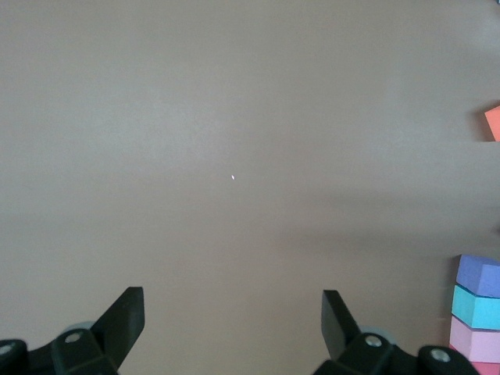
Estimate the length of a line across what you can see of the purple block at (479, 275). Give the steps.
Actual size ≈ 7.3 cm
Edges: (477, 294), (482, 257)
Size in the image = √((482 − 477)² + (294 − 257)²) = 37 px
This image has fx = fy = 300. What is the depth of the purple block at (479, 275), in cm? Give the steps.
Depth = focal length × actual size ÷ size in the image = 300 × 7.3 ÷ 37 = 59.2 cm
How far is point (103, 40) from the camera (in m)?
0.578
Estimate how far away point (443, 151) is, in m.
0.593
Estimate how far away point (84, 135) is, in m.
0.599
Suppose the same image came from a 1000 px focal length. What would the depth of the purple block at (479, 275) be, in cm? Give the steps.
Depth = focal length × actual size ÷ size in the image = 1000 × 7.3 ÷ 37 = 197.3 cm
